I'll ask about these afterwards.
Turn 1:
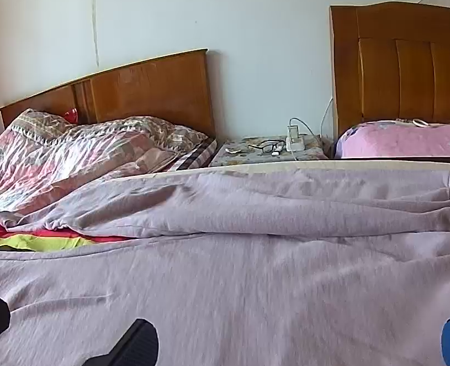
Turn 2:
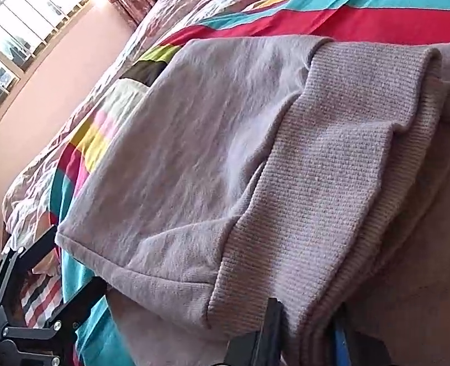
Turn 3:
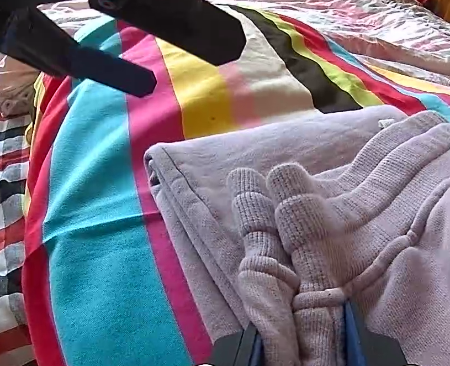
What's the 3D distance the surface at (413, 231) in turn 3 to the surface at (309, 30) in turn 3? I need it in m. I get 0.47 metres.
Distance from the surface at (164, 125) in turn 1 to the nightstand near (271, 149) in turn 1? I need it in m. About 0.57 metres apart.
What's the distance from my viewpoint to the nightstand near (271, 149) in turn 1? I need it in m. Close to 1.52 metres.
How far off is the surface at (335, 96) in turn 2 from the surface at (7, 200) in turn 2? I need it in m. Roughly 1.57 metres.
